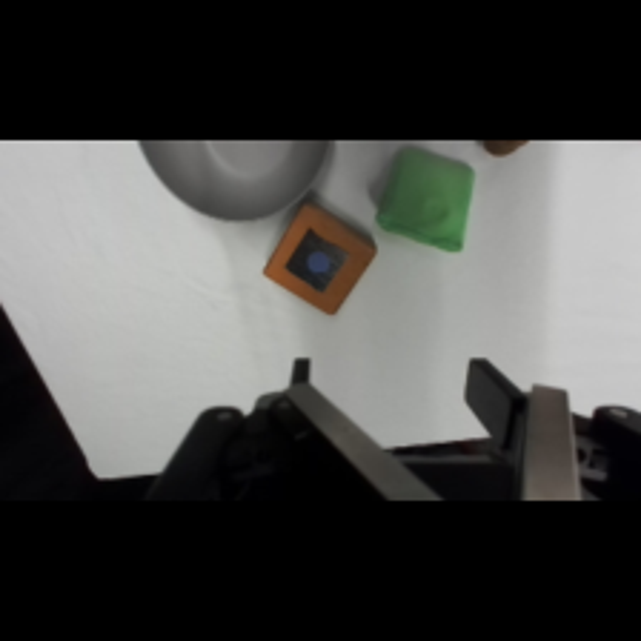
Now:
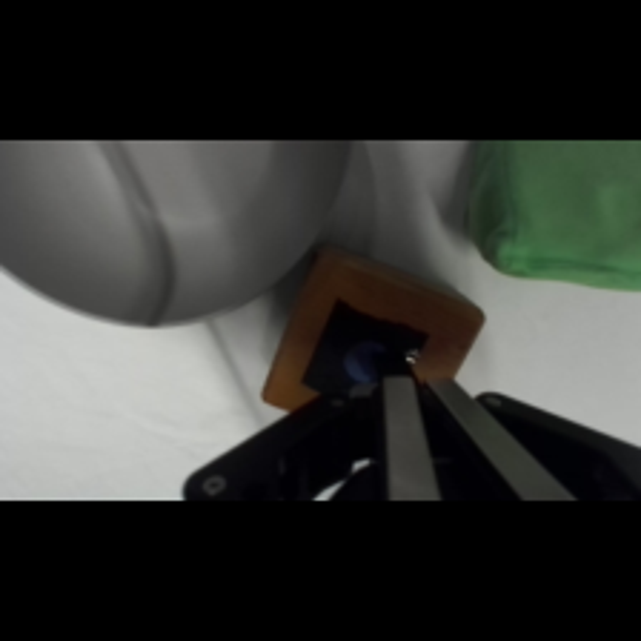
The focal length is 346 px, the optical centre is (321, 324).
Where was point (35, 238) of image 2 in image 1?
[169, 167]
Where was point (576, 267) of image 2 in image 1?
[407, 229]
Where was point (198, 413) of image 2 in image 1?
[222, 282]
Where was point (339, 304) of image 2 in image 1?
[309, 230]
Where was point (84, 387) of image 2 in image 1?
[159, 255]
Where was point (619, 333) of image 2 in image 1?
[449, 277]
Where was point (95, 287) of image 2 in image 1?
[195, 197]
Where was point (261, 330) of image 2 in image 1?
[267, 241]
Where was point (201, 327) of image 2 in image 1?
[234, 233]
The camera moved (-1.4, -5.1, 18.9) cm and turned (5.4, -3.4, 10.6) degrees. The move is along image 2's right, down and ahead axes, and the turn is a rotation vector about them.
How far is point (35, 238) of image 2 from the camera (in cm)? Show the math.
Same point in image 1: (169, 167)
Lens distortion: small
Without the rotation = (169, 167) rotated by (-5.4, 3.4, -10.6) degrees = (176, 235)
Parallax in x = 176 − 35 = 141 px
Pixels from centre = 176 − 321 = -145 px
Depth = (focal length × move right − pixels from centre × move ahead) / parallax = (346 × (-1.4) − (-145) × 18.9) / 141 = (-484.4 − (-2740.5)) / 141 = 2256.1 / 141 = 16.0 cm
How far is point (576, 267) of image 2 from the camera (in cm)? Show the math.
Same point in image 1: (407, 229)
Lens distortion: small
Without the rotation = (407, 229) rotated by (-5.4, 3.4, -10.6) degrees = (411, 246)
Parallax in x = 411 − 576 = -165 px
Pixels from centre = 411 − 321 = 90 px
Depth = (focal length × move right − pixels from centre × move ahead) / parallax = (346 × (-1.4) − 90 × 18.9) / (-165) = (-484.4 − 1701) / (-165) = -2185.4 / (-165) = 13.2 cm
